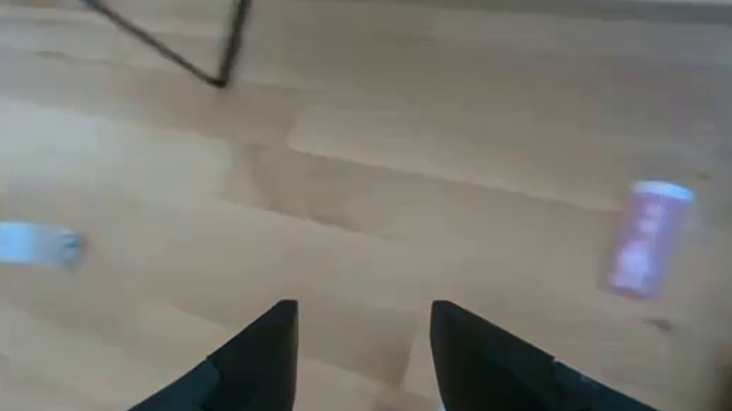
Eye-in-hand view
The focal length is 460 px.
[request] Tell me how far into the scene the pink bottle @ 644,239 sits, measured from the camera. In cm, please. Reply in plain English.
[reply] Looking through the camera, the pink bottle @ 644,239 is about 25.8 centimetres away.
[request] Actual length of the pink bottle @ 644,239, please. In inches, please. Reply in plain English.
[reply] In the real world, the longest dimension of the pink bottle @ 644,239 is about 2.7 inches.
